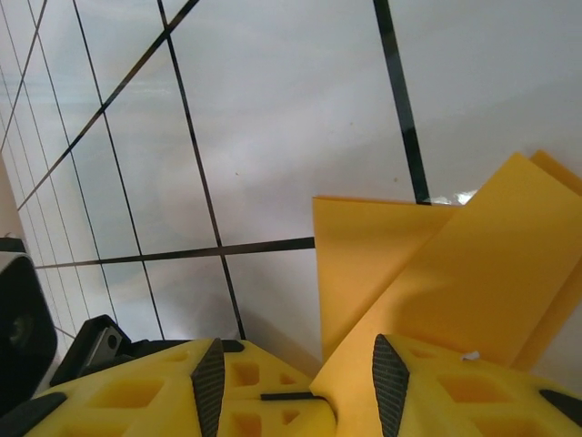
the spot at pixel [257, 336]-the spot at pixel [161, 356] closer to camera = the spot at pixel [161, 356]
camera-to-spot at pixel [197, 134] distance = 15.7 centimetres
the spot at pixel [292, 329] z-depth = 14.0 centimetres
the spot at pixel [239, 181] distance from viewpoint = 14.3 centimetres
